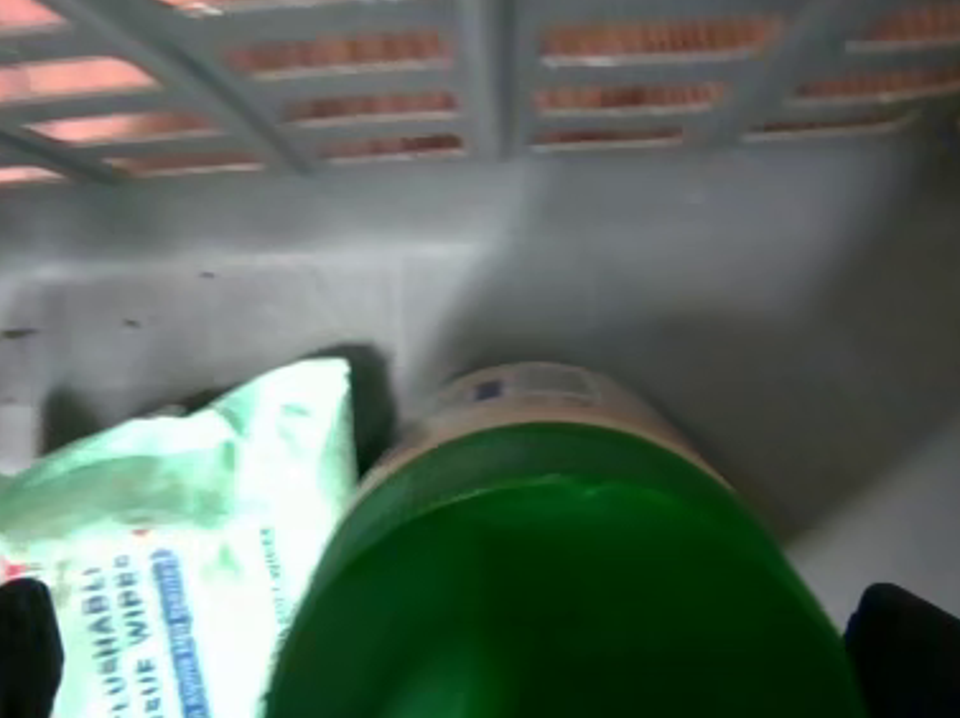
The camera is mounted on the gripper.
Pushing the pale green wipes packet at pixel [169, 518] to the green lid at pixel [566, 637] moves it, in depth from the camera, closer
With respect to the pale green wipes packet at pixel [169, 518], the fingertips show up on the right side of the frame.
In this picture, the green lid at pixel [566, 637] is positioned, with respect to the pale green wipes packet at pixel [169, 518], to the right.
